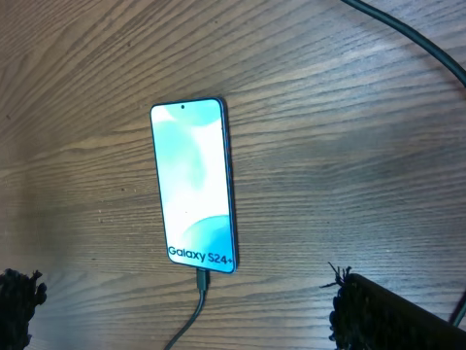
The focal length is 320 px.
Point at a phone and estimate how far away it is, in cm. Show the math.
Pixel: (187, 122)
Edge pixels: (187, 101), (203, 267)
Size in pixels = sqrt((203 - 187)^2 + (267 - 101)^2) = 167 px
Actual size: about 15.6 cm
Distance = focal length * actual size / size in pixels = 320 * 15.6 / 167 = 29.9 cm
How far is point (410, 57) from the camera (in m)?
0.195
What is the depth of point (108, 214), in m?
0.366
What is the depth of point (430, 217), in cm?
20.8
